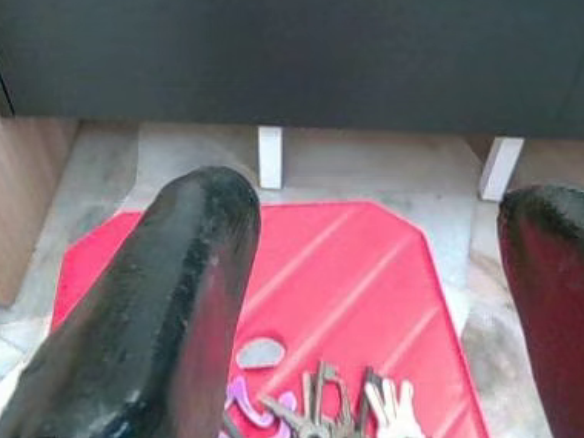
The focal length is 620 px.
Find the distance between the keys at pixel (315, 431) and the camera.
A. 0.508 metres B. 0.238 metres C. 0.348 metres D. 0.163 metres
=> C.
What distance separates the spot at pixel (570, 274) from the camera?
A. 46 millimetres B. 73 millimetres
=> B.
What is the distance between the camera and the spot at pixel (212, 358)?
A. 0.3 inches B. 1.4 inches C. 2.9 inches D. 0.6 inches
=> C.
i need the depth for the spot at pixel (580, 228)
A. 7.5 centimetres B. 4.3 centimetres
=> A.
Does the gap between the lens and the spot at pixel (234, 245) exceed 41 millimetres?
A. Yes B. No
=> A.
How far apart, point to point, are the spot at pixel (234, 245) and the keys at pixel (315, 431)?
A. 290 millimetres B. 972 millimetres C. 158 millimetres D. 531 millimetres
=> A.
